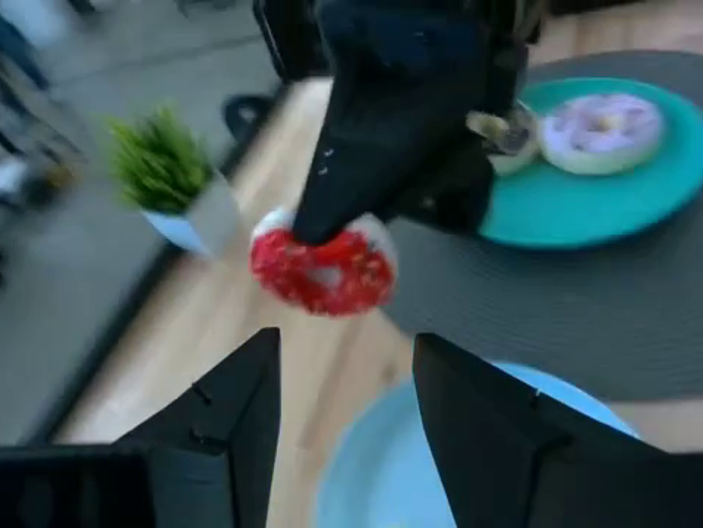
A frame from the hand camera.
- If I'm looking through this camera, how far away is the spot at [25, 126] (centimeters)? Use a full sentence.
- From the lens, the spot at [25, 126] is about 312.8 cm away.
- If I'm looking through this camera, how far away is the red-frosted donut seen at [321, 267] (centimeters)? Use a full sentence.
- From the lens, the red-frosted donut seen at [321, 267] is about 15.0 cm away.
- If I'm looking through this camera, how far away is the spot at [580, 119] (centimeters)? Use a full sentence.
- From the lens, the spot at [580, 119] is about 46.7 cm away.
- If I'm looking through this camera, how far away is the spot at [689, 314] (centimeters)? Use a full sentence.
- From the lens, the spot at [689, 314] is about 33.3 cm away.
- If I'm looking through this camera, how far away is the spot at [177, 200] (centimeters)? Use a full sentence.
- From the lens, the spot at [177, 200] is about 48.6 cm away.
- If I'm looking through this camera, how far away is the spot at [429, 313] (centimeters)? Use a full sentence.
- From the lens, the spot at [429, 313] is about 40.5 cm away.
